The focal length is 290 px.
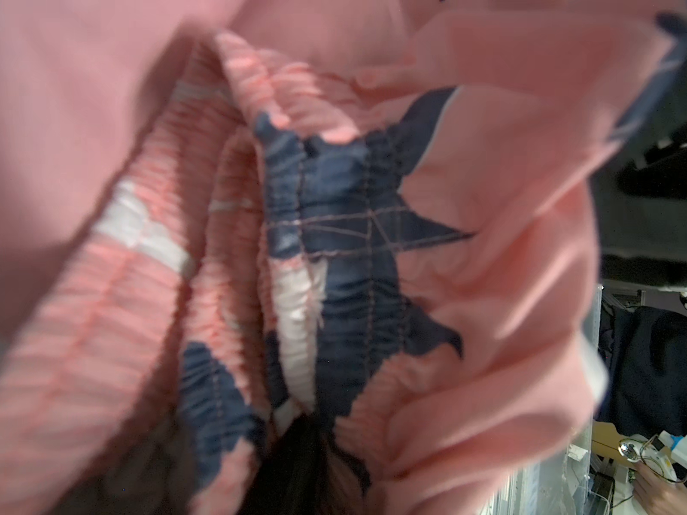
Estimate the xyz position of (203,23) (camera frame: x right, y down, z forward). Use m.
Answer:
(-0.030, -0.047, 0.062)

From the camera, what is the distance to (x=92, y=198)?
0.05m

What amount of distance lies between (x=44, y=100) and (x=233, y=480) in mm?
72

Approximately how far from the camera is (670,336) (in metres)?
0.80

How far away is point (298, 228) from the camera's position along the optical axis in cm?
6.8

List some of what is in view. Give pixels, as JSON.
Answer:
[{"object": "waistband", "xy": [222, 275]}]

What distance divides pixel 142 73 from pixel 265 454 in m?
0.08

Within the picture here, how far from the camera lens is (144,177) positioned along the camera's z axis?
59 mm

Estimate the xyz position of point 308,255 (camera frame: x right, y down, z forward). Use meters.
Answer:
(-0.008, 0.000, 0.068)

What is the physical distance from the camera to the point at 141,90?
5.7cm

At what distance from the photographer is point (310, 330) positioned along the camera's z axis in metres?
0.07

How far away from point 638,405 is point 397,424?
1150 millimetres

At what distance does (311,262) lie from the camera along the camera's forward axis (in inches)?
2.69

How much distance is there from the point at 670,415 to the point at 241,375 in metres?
1.19

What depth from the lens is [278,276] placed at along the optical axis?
0.219 feet
